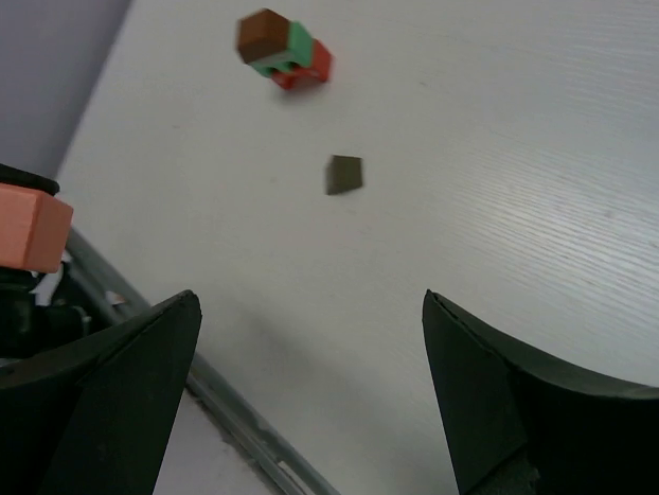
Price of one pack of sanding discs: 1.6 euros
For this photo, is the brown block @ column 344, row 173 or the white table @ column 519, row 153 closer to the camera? the white table
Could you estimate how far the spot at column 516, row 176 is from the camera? about 31 cm
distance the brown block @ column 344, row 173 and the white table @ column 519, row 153 about 14 cm
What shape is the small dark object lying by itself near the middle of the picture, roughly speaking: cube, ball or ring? Cube
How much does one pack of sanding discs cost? 1.6 euros
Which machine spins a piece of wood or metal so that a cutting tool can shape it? A lathe spins the workpiece while a cutting tool shapes it.
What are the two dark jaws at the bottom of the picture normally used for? They are used for gripping and picking up objects.
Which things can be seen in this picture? Coloured blocks, a pale tabletop, dark gripper jaws
